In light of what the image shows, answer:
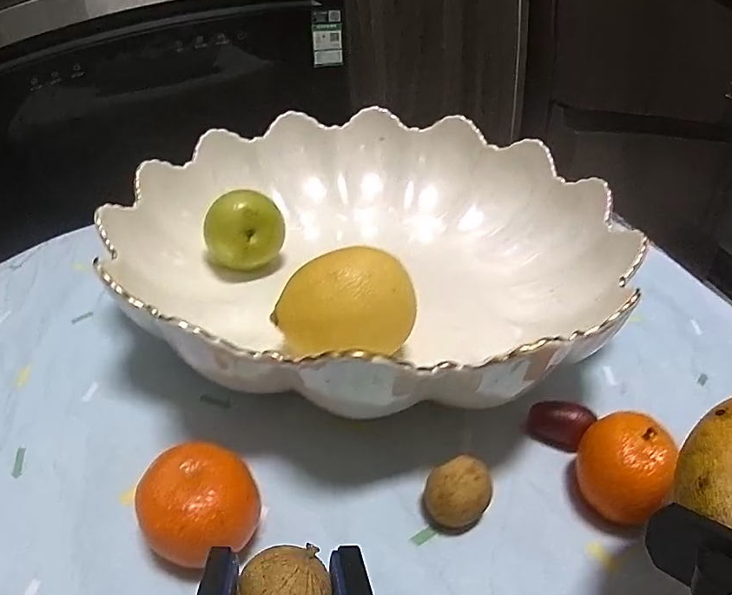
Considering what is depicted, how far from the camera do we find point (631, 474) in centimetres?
17.6

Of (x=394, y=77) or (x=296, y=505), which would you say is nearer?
(x=296, y=505)

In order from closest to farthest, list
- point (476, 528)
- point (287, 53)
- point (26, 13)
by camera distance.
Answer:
point (476, 528), point (26, 13), point (287, 53)

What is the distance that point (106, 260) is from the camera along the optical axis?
0.221 m

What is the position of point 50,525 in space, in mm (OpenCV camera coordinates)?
(-127, 88, 173)

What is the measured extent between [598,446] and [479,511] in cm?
5.5

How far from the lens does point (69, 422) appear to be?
0.725 feet

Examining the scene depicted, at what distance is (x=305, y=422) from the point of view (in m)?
0.230

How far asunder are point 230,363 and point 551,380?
163 millimetres

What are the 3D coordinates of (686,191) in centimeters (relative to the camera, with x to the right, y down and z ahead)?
(73.0, -28.2, 105.0)

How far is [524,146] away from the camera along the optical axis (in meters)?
0.353

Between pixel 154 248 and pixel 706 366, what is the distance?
32.8cm

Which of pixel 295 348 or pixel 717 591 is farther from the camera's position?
pixel 295 348

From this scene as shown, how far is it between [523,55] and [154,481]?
926 mm

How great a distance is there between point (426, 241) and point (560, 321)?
122 millimetres

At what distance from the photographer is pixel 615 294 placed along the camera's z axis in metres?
0.232

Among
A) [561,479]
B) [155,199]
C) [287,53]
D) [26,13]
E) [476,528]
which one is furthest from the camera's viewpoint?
[287,53]

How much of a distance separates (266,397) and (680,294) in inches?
11.29

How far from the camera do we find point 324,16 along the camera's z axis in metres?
0.684

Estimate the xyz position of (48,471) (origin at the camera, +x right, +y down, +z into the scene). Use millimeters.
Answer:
(-140, 72, 196)

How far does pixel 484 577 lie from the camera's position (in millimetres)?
170

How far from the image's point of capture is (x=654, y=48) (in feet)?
2.695

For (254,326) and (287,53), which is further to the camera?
(287,53)
